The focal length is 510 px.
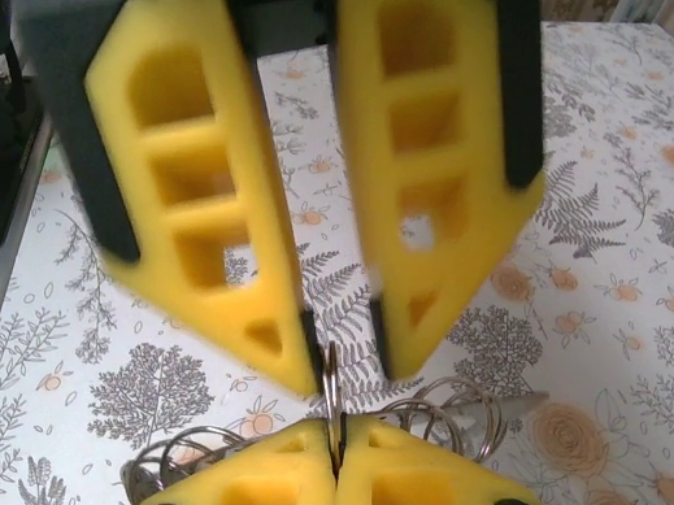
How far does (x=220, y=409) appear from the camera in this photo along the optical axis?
0.266m

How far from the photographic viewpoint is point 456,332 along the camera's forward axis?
31.4cm

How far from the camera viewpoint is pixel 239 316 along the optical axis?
0.075m

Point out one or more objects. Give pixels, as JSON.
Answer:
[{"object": "keyring", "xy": [331, 390]}]

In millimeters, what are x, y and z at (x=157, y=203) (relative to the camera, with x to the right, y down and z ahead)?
(-25, -7, 70)

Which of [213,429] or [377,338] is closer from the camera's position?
[377,338]

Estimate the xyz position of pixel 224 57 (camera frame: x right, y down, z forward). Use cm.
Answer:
(-1.5, -2.5, 6.5)

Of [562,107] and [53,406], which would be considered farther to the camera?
[562,107]

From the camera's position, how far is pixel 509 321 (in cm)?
32.4

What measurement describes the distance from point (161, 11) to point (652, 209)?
0.447 metres

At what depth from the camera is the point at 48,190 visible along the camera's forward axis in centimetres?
35.8

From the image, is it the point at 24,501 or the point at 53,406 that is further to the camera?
the point at 53,406

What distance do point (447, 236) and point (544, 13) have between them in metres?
0.780

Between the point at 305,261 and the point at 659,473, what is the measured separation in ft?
0.761

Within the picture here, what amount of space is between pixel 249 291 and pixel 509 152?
4.2cm

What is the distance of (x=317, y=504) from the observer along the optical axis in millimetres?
64

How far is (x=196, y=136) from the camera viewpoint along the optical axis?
0.068 m

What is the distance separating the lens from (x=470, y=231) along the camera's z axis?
7.4 cm
